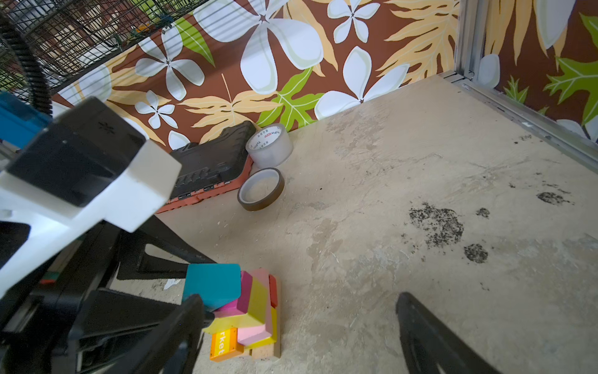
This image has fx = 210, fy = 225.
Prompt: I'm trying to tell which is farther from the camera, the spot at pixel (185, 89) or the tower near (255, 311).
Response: The spot at pixel (185, 89)

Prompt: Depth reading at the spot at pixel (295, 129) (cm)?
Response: 55.6 cm

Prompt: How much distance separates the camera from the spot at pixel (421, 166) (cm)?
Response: 29.9 cm

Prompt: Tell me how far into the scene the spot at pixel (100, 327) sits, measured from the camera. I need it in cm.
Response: 10.6 cm

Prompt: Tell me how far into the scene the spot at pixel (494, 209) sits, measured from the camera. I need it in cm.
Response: 22.5 cm

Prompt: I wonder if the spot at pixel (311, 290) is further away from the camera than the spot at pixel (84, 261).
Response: Yep

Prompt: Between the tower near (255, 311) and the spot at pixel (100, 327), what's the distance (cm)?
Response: 10.8 cm

